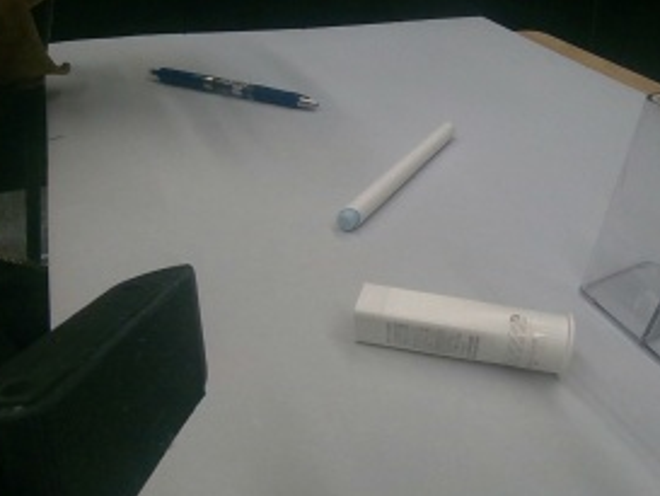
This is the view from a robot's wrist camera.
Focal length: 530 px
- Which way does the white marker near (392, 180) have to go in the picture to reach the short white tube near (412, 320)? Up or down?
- down
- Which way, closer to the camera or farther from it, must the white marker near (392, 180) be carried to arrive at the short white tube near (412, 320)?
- closer
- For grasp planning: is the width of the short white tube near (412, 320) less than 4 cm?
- yep
